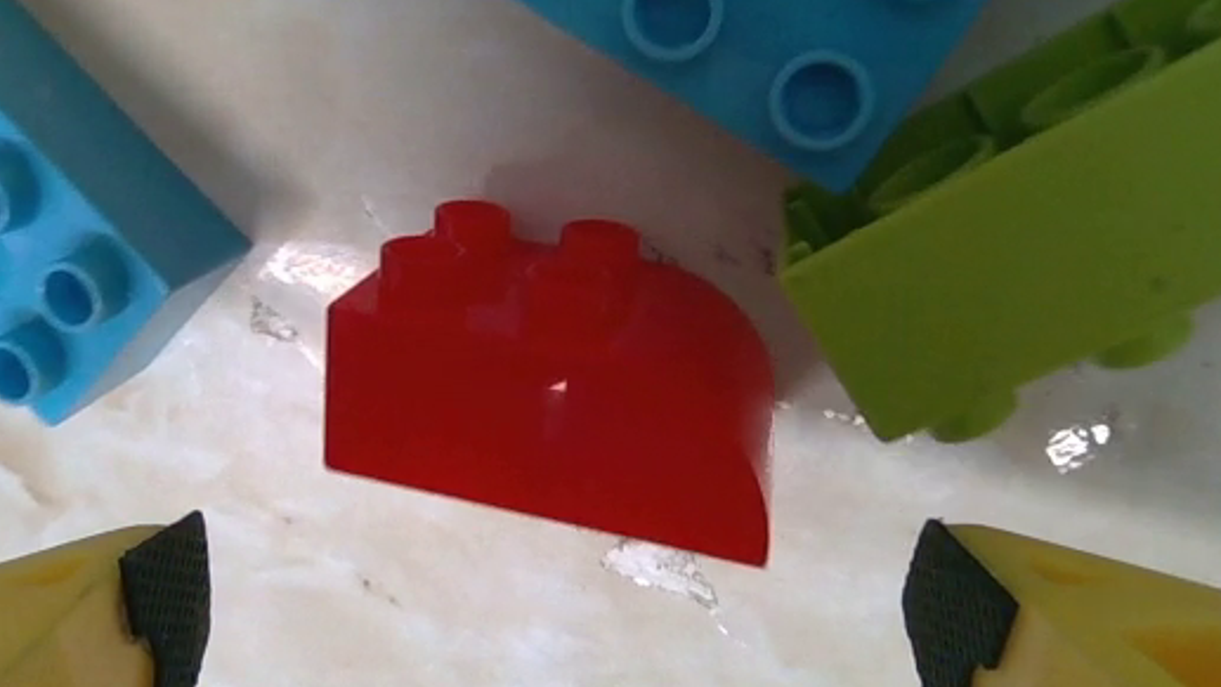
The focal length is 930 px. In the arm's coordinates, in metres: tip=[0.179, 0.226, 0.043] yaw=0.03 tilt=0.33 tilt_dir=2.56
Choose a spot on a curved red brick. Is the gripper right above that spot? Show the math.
Curved red brick: pixel (549, 388)
Where the gripper would land: (564, 547)
Gap right in the picture ≈ -0.001 m
Gap up in the picture ≈ 0.018 m
Picture right, in the arm's axes = (cos(yaw), sin(yaw)) = (cos(0.03), sin(0.03)) = (1.000, 0.030)
Picture up, in the arm's axes = (-sin(yaw), cos(yaw)) = (-0.030, 1.000)
Move = gap right × picture right + gap up × picture up = -0.001 × (1.000, 0.030) + 0.018 × (-0.030, 1.000) = (-0.002, 0.018) m
New position = tip + move = (0.179, 0.226) + (-0.002, 0.018) = (0.177, 0.244) m
Length of the move = √((-0.002)² + 0.018²) = 0.018 m
Lined up (within 0.02 m)? 0.018 < 0.02, so yes
